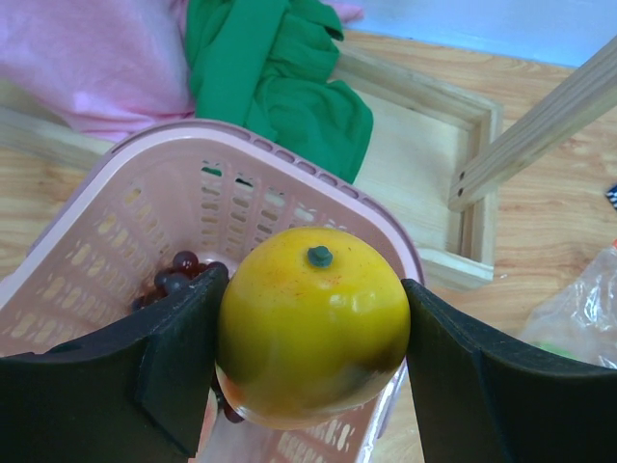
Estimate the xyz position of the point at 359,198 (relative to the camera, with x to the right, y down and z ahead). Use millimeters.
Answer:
(27, -22, 228)

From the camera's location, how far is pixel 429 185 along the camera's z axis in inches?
17.89

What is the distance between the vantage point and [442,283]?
405 mm

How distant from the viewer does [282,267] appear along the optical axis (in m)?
0.10

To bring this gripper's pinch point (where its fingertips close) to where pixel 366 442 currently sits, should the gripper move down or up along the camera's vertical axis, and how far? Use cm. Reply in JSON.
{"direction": "down", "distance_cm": 8.5}

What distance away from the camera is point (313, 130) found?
0.40m

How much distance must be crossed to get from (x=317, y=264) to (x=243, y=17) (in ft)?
1.16

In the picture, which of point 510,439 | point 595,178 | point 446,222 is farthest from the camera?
point 595,178

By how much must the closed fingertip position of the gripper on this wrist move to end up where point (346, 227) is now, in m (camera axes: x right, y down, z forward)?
(0.021, -0.023, 0.089)

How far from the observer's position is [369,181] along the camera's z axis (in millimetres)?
437

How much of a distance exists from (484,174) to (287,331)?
14.10 inches

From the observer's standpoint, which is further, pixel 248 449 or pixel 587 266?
pixel 587 266

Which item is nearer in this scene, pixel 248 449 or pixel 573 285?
pixel 248 449

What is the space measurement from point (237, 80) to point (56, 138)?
0.17 metres

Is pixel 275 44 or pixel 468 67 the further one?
pixel 468 67

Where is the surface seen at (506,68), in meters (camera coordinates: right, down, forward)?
(0.296, -0.257, 0.573)

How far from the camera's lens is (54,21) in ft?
0.78

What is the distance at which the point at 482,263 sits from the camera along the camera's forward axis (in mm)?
376

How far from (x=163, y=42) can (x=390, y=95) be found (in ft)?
0.90

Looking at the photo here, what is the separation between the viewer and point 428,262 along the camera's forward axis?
1.211ft

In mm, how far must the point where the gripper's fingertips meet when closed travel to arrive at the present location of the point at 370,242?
93

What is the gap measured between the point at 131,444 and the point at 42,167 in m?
0.39

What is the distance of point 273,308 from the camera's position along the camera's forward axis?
0.10 metres

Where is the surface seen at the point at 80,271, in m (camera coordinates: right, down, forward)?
(-0.135, 0.021, 0.215)

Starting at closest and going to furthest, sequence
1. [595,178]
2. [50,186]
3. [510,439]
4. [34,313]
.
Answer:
[510,439] → [34,313] → [50,186] → [595,178]

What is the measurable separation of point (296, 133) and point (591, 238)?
0.41 m

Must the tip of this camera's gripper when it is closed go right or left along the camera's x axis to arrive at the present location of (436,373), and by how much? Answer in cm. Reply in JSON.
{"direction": "right", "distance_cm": 3.2}
